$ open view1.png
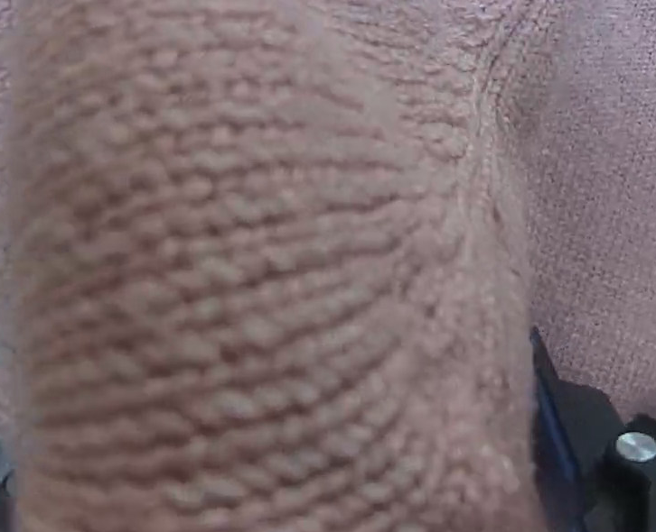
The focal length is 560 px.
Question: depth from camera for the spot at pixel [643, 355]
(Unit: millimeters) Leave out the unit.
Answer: 116

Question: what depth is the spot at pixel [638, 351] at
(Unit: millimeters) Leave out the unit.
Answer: 116

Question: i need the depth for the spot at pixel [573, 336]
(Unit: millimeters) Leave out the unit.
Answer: 111

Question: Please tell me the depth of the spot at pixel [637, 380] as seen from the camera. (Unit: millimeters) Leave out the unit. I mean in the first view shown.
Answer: 116

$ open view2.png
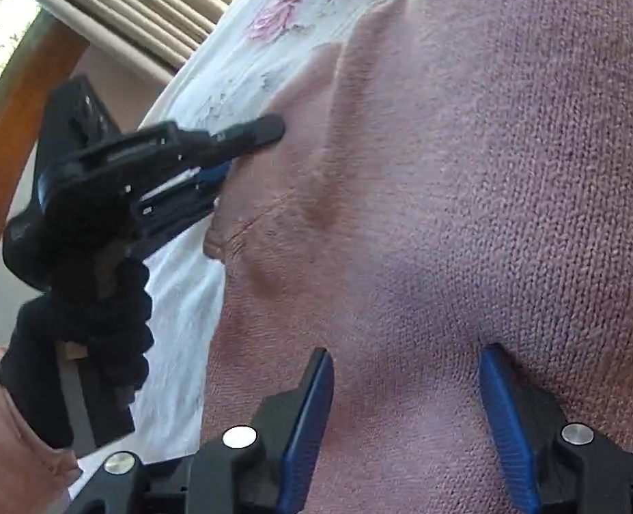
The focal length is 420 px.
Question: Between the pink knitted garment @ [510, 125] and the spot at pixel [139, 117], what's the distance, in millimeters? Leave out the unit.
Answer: 1236

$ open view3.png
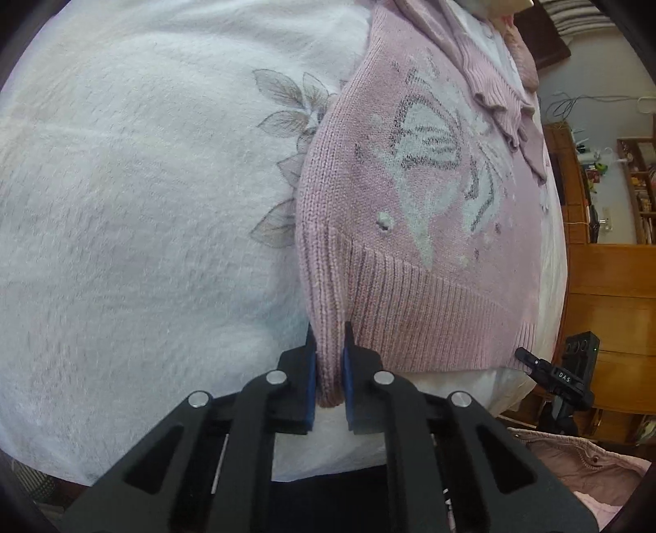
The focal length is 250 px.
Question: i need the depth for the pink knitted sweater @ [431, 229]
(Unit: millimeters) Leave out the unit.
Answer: 168

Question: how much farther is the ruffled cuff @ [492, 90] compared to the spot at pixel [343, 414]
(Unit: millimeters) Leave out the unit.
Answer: 79

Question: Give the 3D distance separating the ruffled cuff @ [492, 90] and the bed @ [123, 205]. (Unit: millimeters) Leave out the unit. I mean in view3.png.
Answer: 390

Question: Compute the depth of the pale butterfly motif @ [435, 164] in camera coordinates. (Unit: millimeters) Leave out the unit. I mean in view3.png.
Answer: 171

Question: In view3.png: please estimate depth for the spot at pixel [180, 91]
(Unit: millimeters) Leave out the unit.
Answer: 79

